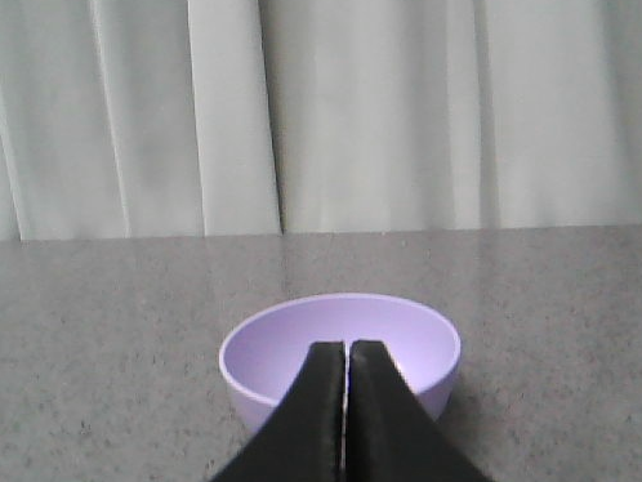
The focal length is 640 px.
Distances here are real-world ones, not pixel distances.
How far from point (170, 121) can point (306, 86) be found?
0.535ft

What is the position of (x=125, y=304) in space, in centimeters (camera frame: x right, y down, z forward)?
(-17.6, 5.8, 58.9)

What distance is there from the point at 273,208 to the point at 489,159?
0.259m

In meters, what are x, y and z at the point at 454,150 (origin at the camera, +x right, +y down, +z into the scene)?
(0.154, -0.105, 0.731)

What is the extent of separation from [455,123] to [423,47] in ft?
0.303

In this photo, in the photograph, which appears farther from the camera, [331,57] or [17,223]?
[17,223]

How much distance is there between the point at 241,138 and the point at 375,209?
17.7 centimetres

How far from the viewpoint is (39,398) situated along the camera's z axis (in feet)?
1.449

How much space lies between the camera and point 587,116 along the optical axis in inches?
27.33

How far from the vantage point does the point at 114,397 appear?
0.434 meters

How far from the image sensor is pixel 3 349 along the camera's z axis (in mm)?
518

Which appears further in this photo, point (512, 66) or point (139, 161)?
point (139, 161)

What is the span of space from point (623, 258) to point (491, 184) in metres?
0.177

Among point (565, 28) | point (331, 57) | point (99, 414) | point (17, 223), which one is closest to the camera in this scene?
point (99, 414)

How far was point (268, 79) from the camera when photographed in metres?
0.728

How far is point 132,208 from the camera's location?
0.785 metres

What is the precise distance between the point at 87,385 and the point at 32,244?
40.1cm

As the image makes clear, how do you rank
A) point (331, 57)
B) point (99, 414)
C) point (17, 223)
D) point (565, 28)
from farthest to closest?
point (17, 223) → point (331, 57) → point (565, 28) → point (99, 414)

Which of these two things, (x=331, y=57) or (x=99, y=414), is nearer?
(x=99, y=414)

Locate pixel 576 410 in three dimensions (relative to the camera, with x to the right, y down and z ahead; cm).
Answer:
(15.2, 10.1, 37.9)

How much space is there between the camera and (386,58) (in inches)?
27.83

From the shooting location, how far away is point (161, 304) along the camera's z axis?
583mm

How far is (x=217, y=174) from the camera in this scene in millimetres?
757
